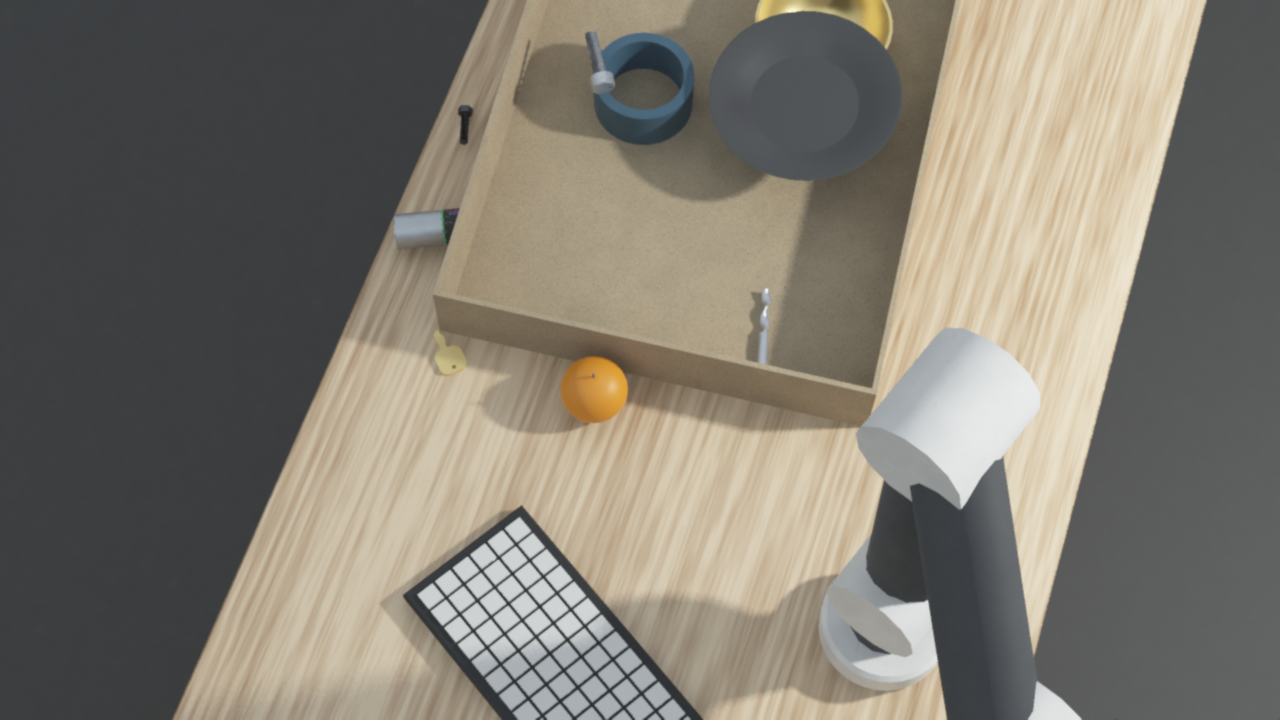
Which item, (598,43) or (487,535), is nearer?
(487,535)

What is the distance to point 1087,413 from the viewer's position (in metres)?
1.811

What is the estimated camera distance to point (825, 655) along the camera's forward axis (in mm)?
1716

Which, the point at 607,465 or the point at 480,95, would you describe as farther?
the point at 480,95

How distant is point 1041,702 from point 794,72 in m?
0.763

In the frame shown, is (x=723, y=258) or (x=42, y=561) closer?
(x=723, y=258)

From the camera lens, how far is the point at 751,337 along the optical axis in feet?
6.022

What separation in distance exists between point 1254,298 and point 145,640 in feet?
4.832

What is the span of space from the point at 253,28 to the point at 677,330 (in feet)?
3.856

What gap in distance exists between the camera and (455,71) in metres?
2.745

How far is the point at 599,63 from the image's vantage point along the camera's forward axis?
187.8 centimetres

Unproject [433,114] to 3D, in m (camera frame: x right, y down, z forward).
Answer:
(-0.280, -0.333, 2.717)

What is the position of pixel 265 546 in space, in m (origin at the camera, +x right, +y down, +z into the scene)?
(-0.328, 0.163, 1.752)

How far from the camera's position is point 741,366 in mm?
1749

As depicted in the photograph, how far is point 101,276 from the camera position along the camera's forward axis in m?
2.612

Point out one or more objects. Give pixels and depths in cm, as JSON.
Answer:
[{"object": "bolt", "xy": [464, 125], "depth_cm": 191.7}, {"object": "key", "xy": [449, 357], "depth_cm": 182.4}]

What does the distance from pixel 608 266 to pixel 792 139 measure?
0.684 ft

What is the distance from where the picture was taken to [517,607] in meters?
1.713
